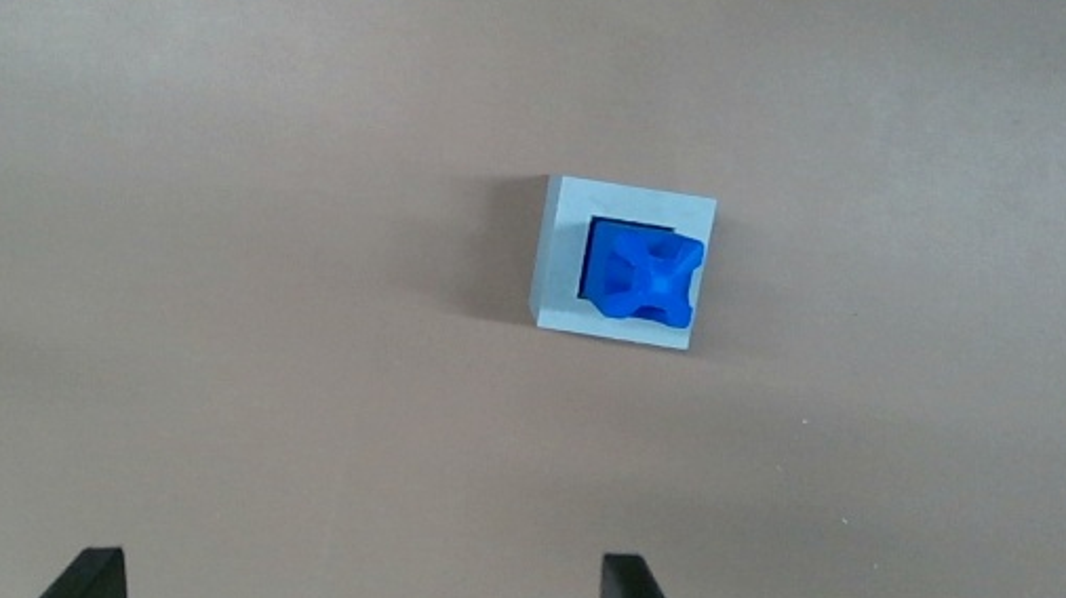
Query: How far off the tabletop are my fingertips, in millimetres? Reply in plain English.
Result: The tips are 407 mm up.
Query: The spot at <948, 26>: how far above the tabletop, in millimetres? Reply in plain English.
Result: It's 0 mm up.
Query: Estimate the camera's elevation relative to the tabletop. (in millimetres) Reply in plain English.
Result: It's 553 mm up.
